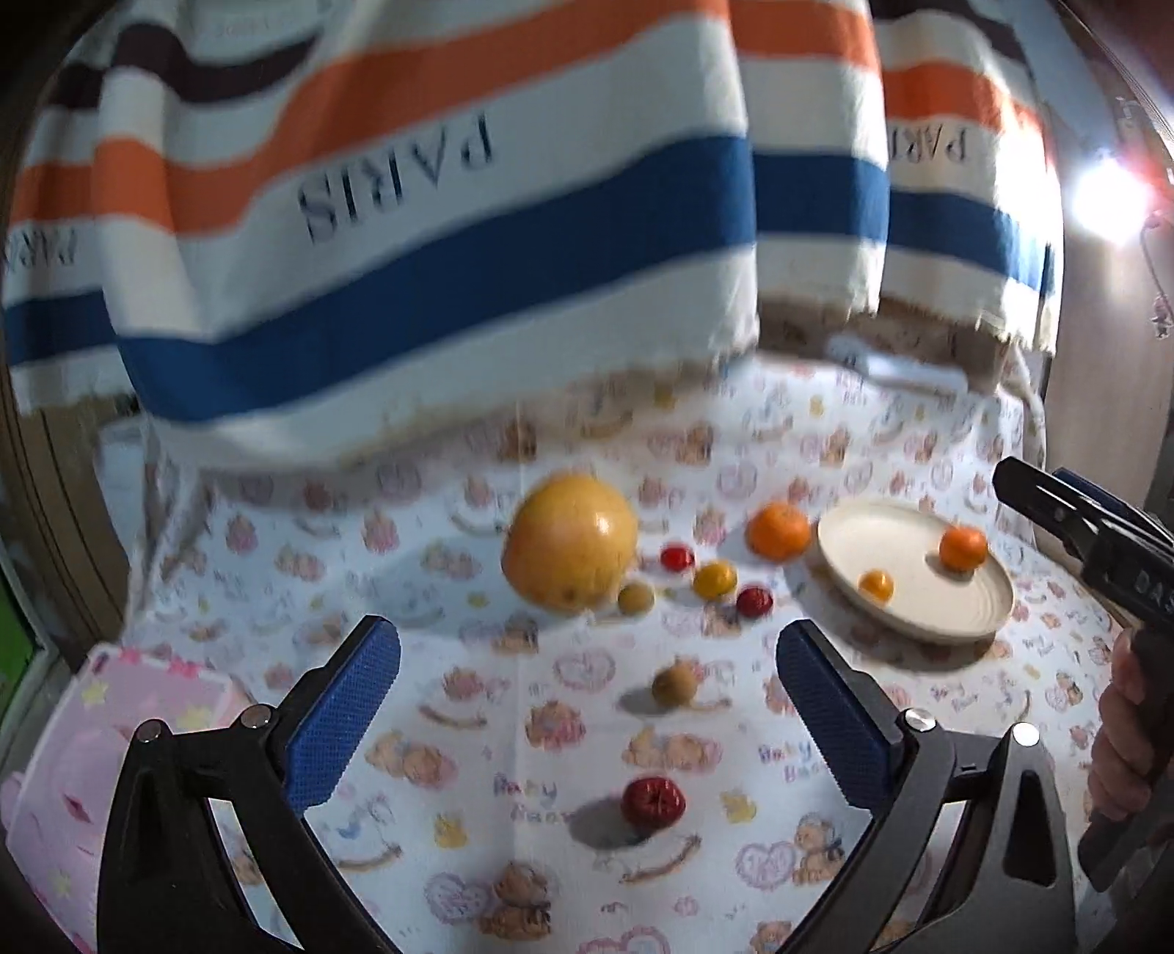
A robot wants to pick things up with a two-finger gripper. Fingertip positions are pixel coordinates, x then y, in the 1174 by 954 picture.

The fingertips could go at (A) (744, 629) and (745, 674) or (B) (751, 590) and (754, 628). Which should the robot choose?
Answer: B

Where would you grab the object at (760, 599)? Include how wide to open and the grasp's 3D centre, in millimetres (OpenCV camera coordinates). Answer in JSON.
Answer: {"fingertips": [[724, 629], [776, 591]], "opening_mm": 61, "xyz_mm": [114, 80, 283]}

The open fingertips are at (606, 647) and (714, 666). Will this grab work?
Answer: No

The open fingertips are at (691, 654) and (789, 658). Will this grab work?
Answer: No

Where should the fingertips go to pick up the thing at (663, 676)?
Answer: [[614, 684], [730, 700]]

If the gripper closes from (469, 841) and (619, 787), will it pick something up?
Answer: No

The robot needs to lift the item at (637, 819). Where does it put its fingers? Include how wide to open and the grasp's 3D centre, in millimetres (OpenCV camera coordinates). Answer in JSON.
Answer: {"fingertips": [[597, 798], [704, 823]], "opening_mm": 50, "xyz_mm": [29, 142, 160]}

